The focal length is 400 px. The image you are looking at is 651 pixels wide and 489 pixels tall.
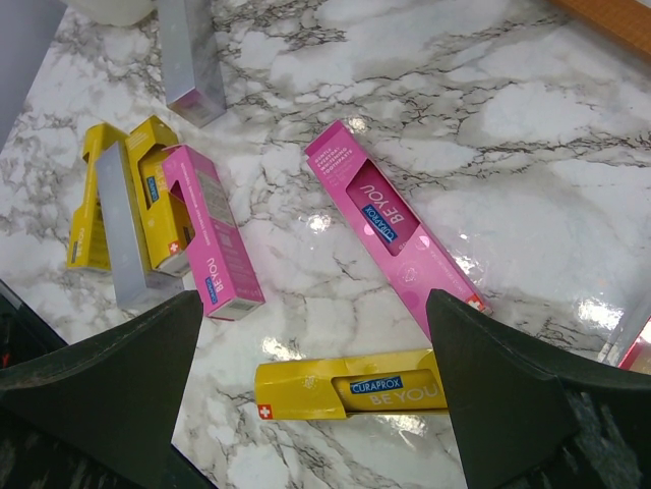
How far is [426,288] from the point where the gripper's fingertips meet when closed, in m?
0.104

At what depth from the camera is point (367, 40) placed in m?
0.336

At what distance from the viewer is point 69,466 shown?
0.074 m

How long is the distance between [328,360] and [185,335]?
13.0 cm

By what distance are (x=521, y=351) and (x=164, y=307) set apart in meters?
0.099

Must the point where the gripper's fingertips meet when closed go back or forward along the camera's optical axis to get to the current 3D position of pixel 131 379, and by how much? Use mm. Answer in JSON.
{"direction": "back", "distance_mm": 52}

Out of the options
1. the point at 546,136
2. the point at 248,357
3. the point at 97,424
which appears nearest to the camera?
the point at 97,424

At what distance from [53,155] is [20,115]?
0.152m

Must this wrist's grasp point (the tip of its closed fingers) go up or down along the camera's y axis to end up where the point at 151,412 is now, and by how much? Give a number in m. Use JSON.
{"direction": "down", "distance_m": 0.025}

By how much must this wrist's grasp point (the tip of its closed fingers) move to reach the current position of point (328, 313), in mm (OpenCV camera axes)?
(6, 29, 145)

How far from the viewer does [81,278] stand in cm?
44.4

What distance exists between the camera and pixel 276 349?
307 millimetres

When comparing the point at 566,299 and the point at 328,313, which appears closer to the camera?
the point at 566,299

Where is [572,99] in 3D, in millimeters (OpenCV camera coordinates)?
(154, -93, 250)

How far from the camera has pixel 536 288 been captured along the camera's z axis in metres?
0.235

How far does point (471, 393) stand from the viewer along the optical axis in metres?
0.104

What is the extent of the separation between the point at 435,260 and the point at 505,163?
0.283 ft

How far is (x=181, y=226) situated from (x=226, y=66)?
184 mm

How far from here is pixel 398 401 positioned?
0.235m

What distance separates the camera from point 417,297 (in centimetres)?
23.3

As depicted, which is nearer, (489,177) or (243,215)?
(489,177)

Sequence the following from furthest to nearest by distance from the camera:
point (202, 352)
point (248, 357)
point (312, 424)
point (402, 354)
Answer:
point (202, 352), point (248, 357), point (312, 424), point (402, 354)

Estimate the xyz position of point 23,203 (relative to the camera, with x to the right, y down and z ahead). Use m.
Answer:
(-0.421, -0.060, 0.546)

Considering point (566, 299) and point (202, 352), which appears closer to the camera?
point (566, 299)

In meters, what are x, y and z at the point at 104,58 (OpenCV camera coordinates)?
(-0.304, -0.255, 0.536)

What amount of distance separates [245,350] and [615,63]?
32.2cm

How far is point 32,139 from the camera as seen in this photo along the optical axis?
1.896 feet
